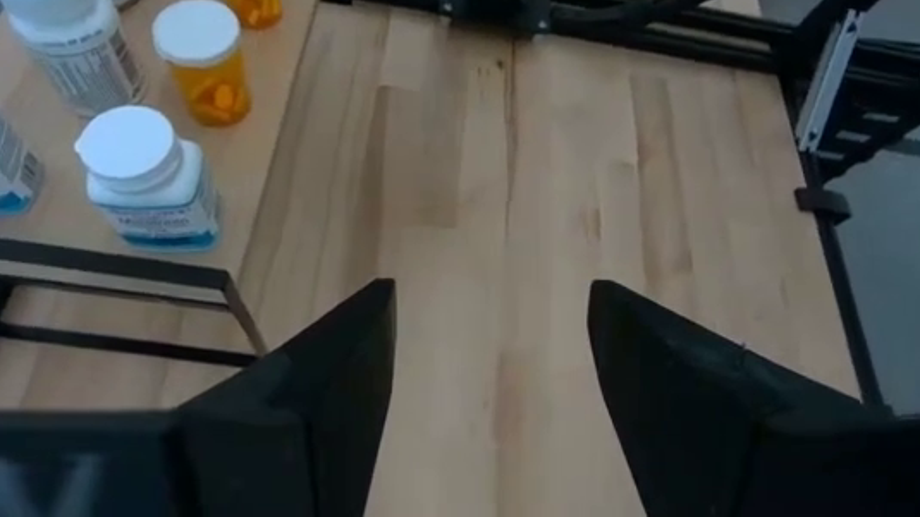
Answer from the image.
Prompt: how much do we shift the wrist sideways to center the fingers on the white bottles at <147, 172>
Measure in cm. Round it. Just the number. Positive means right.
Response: -14

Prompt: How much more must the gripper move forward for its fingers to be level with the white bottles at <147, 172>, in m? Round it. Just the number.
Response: 0.14

